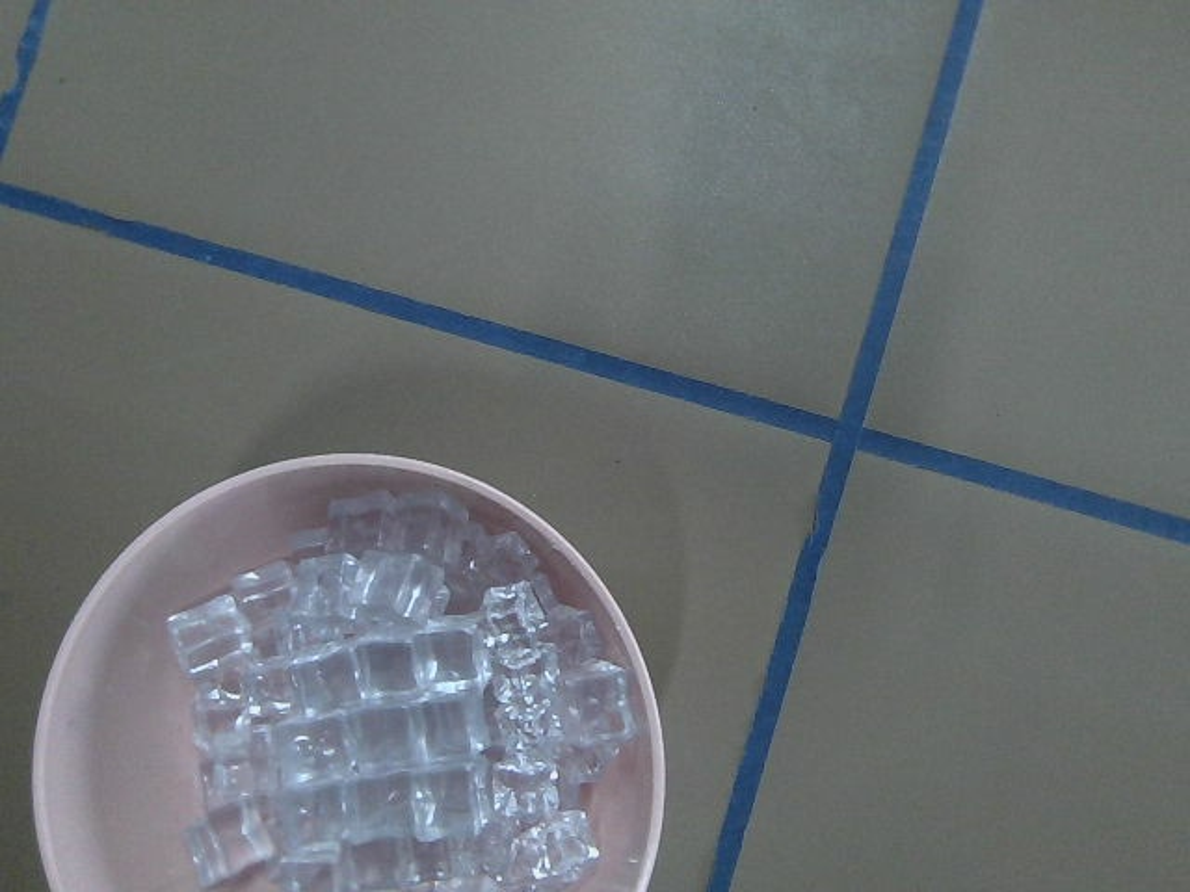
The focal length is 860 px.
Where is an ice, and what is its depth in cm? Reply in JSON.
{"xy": [229, 844], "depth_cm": 32.0}
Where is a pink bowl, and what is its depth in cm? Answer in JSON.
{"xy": [118, 798], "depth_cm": 30.3}
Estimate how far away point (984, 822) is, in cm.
35.3
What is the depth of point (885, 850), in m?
0.35
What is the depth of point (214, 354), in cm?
38.0
